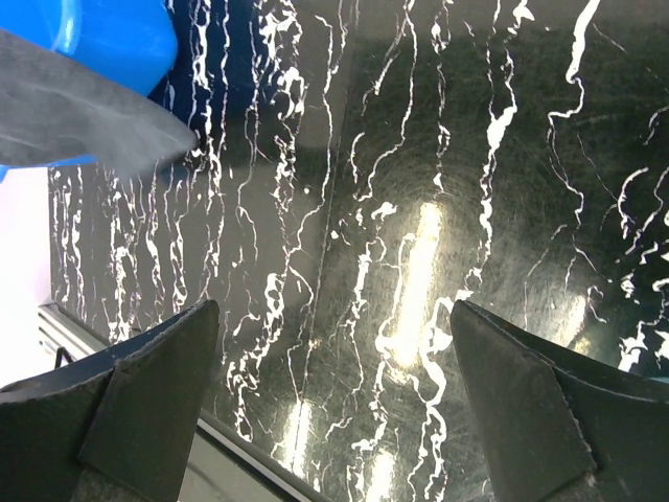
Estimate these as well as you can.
What's the distance between the surface at (498, 78) and the surface at (325, 211)?
a: 349 millimetres b: 167 millimetres

b: 167 millimetres

How far apart, point to point, are the surface at (574, 208) and the surface at (574, 240) in millimeters?

19 millimetres

Which one is closer to the lens, the surface at (308, 95) or the surface at (498, 78), in this image?
a: the surface at (498, 78) b: the surface at (308, 95)

a: the surface at (498, 78)

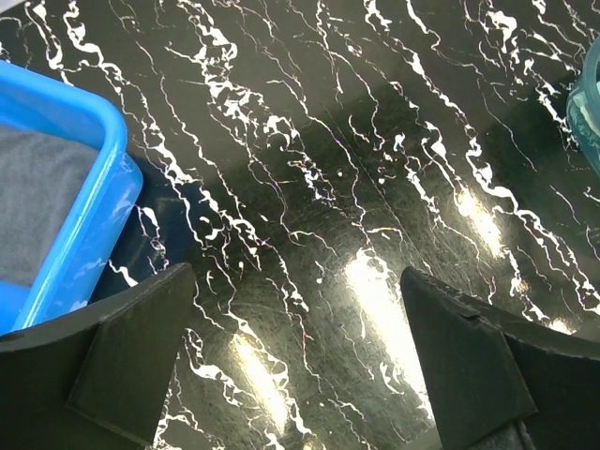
What's the distance between the surface at (198, 26) and the surface at (80, 111)?
a: 218 millimetres b: 102 millimetres c: 465 millimetres

a: 218 millimetres

How far apart, point to point, are the surface at (551, 389) and the surface at (388, 212)?
a: 609 millimetres b: 223 millimetres c: 368 millimetres

c: 368 millimetres

Which one is closer to the lens, the surface at (80, 111) or the surface at (184, 37), in this image?
a: the surface at (80, 111) b: the surface at (184, 37)

a: the surface at (80, 111)

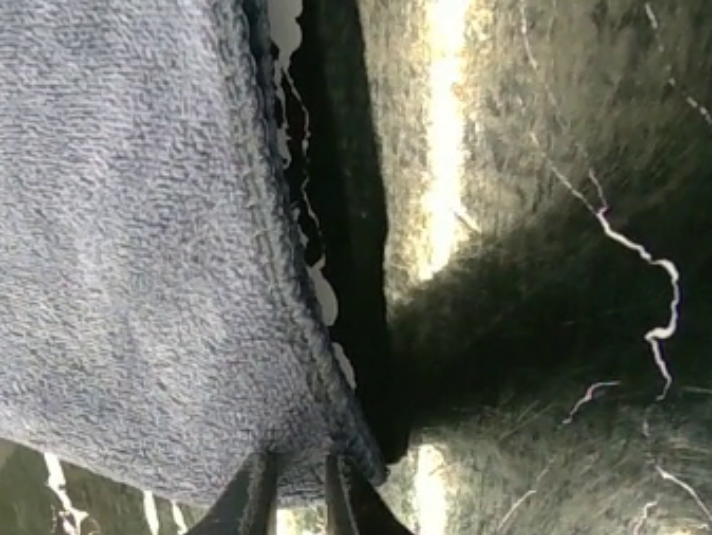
What's the distance between the surface at (546, 282) and the surface at (273, 39)?
a: 33 millimetres b: 53 millimetres

b: 53 millimetres

How far apart, point to point, are the surface at (615, 333) and the surface at (203, 146)?
a: 67 millimetres b: 146 millimetres

a: 67 millimetres

Which one is closer to the lens, the surface at (615, 333) or the surface at (440, 529), in this image?
a: the surface at (440, 529) b: the surface at (615, 333)

b: the surface at (615, 333)

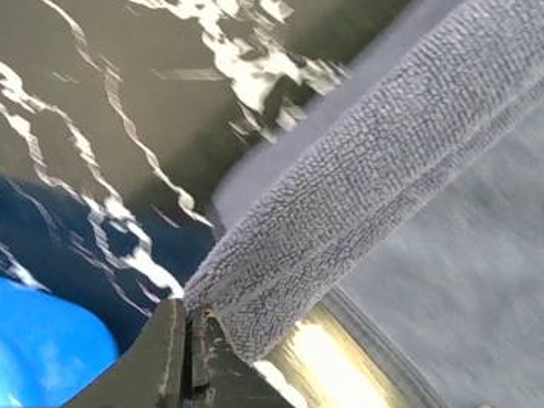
What's the distance between the surface at (155, 381) and the surface at (436, 93)?
a: 69 millimetres b: 97 millimetres

b: 97 millimetres

How far apart, point to point, are the surface at (251, 310) and the surface at (483, 194)?
a: 579 millimetres b: 140 millimetres c: 1175 millimetres d: 285 millimetres

b: 140 millimetres

Which one is closer to the lens, the surface at (194, 252) or the surface at (436, 93), in this image?
a: the surface at (436, 93) b: the surface at (194, 252)

a: the surface at (436, 93)

